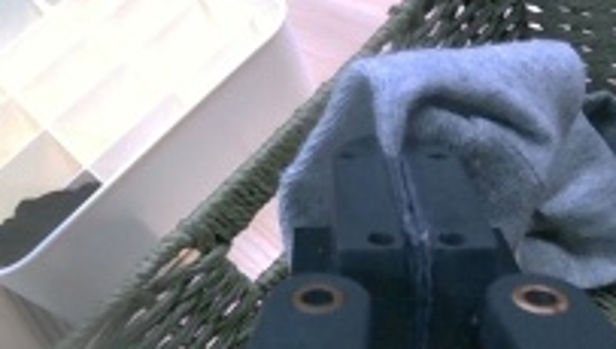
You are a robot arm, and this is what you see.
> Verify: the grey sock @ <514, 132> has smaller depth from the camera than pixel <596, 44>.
yep
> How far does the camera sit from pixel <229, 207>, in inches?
roughly 8.4 in
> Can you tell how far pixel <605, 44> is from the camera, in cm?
roughly 26.4 cm
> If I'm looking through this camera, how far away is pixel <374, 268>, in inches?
roughly 3.2 in
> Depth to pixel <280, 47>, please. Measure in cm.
roughly 33.2 cm
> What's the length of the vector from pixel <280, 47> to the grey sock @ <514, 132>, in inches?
roughly 8.2 in
